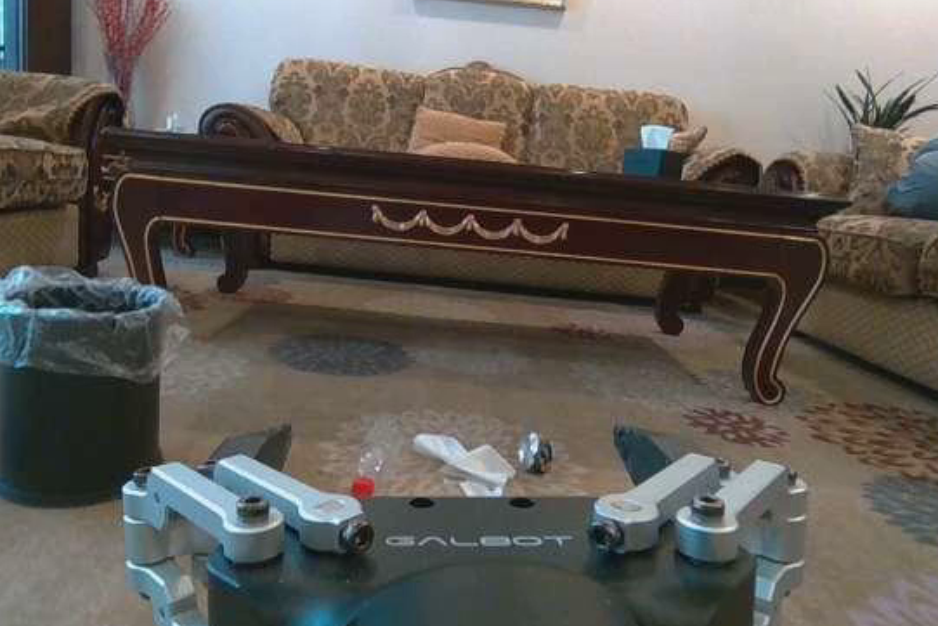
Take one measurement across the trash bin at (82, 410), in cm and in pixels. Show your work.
Actual span ≈ 33.7 cm
Edge pixels: (82, 276), (82, 503)
Apparent span = 503 - 276 = 227 px
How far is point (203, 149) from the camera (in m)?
1.55
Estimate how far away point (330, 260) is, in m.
2.84
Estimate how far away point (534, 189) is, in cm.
156.7
